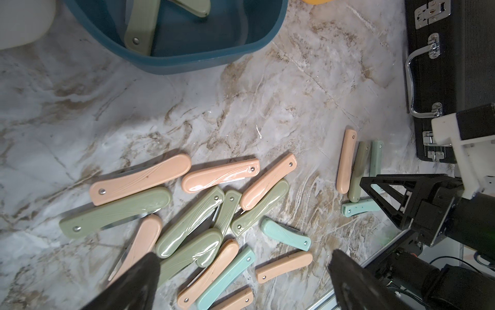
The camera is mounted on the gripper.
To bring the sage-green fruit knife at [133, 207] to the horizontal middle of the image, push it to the right.
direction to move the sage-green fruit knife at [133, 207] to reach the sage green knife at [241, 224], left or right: right
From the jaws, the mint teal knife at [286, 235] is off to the right as seen in the photo.
